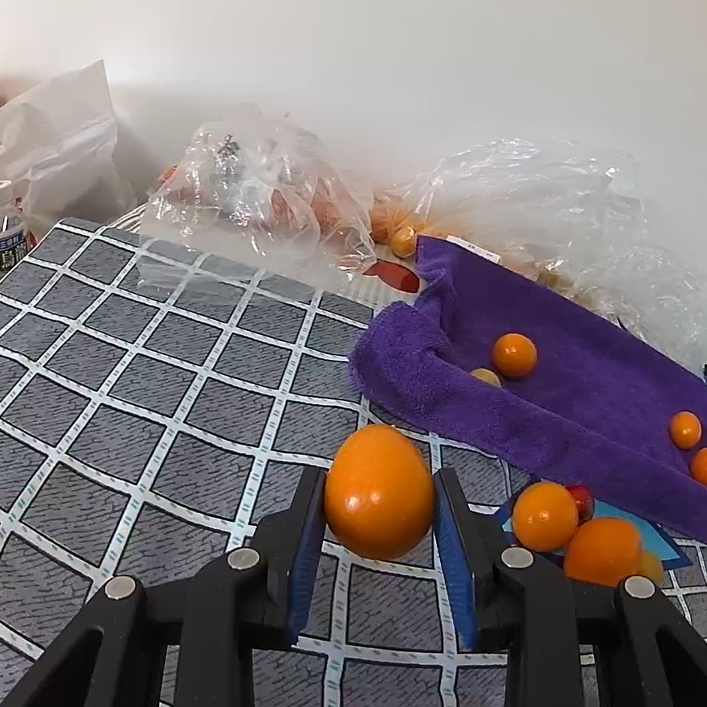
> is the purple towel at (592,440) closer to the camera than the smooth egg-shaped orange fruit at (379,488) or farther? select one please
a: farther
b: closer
a
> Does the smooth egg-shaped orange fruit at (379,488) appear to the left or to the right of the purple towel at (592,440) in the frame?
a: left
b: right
a
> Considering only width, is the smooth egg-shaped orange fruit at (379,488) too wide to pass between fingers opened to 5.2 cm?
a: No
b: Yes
a
